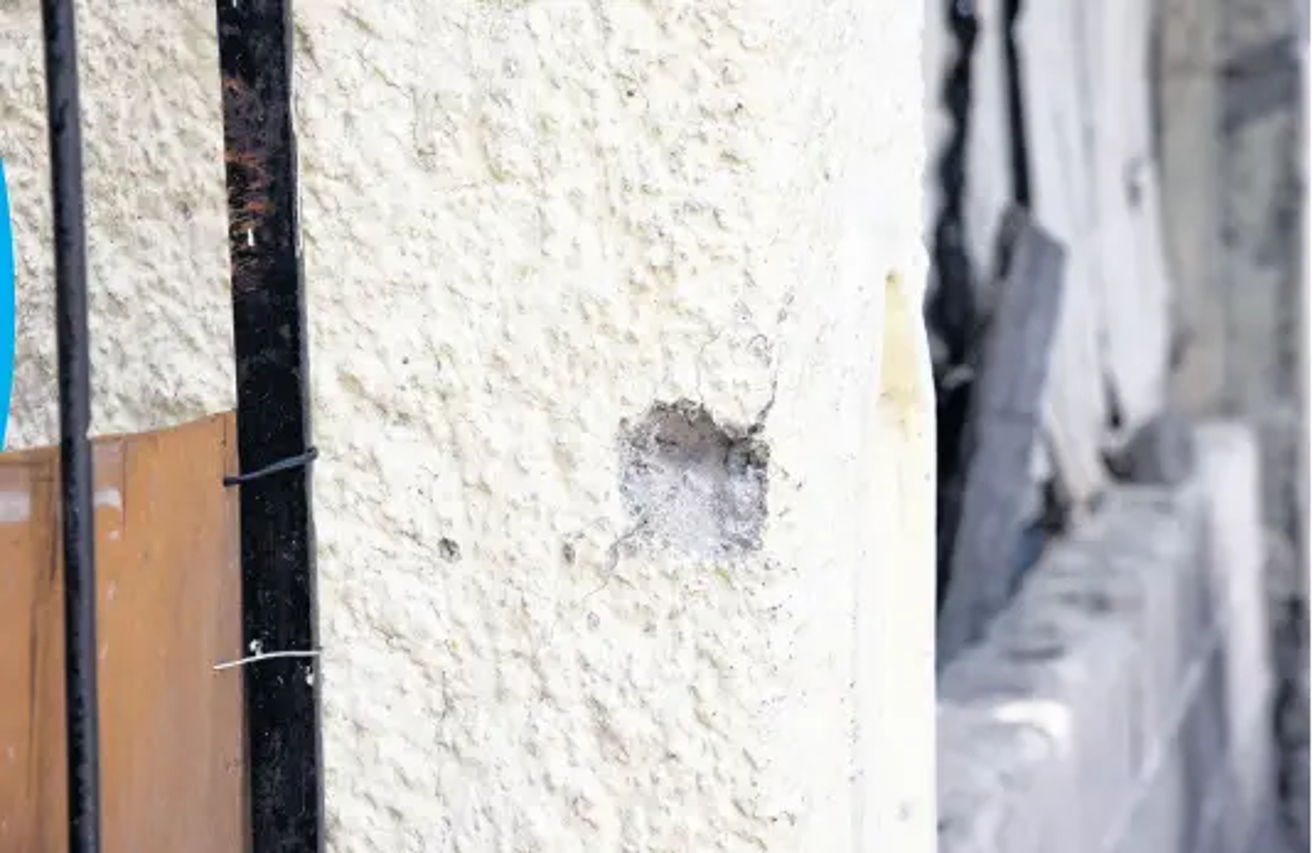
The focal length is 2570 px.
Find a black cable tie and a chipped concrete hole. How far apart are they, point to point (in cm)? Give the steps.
Black cable tie: pixel (274, 468), depth ≈ 139.6 cm
Chipped concrete hole: pixel (694, 483), depth ≈ 136.9 cm
Difference in the image plane ≈ 22.8 cm
Depth difference = 139.6 - 136.9 = 2.7 cm
Distance = √(difference in the image plane² + depth difference²) = √(22.8² + 2.7²) = 23.0 cm
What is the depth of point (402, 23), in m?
1.372
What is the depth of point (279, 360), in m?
1.387
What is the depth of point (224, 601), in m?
1.420
